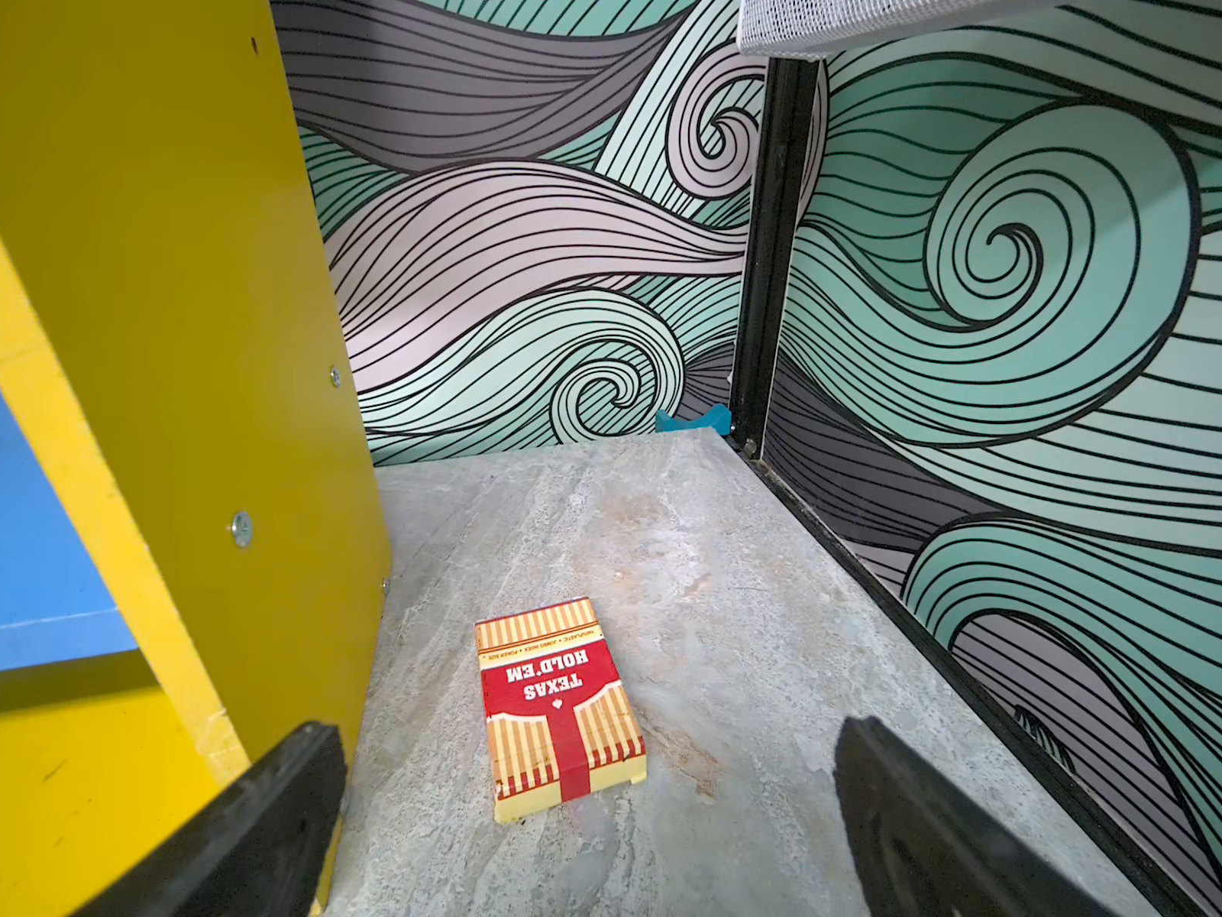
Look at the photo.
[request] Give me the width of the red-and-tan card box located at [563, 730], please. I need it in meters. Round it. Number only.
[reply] 0.06
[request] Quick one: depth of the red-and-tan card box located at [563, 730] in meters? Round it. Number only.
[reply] 0.23
